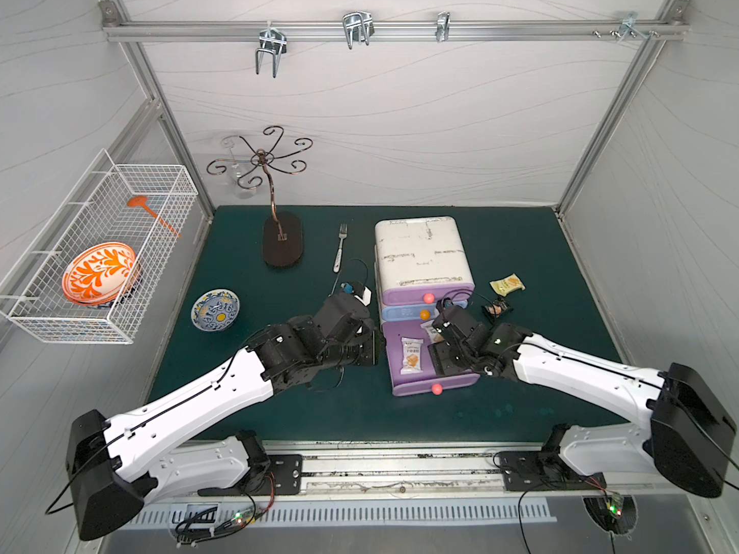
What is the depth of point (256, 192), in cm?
105.8
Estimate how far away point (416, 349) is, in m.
0.902
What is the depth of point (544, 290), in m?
1.042
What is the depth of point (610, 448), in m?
0.546
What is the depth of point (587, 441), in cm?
60.3
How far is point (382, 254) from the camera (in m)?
0.836
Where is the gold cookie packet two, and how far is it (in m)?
(504, 287), 1.031 m
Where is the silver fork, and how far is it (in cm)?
(342, 232), 116.2 cm
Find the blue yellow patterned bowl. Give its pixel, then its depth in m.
(215, 310), 0.975 m
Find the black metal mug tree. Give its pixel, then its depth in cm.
(282, 237), 112.9 cm
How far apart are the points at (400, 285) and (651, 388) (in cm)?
43.9
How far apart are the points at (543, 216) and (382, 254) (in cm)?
69.5
